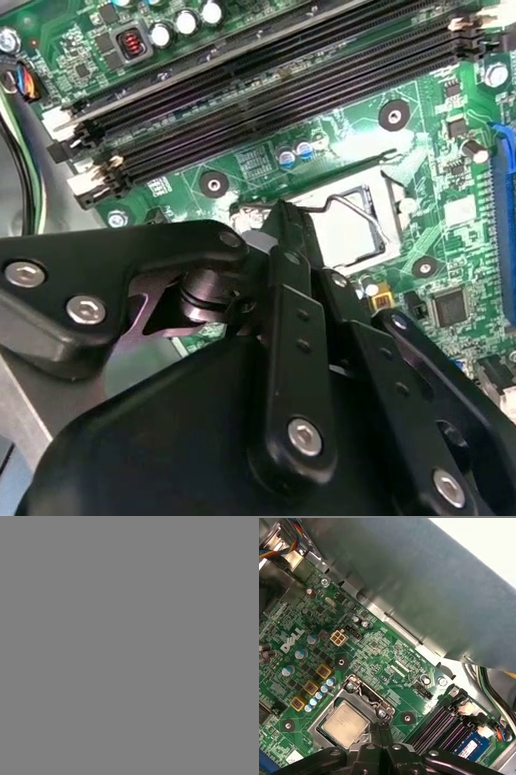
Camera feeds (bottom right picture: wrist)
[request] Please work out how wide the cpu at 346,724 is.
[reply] ~0.032 metres
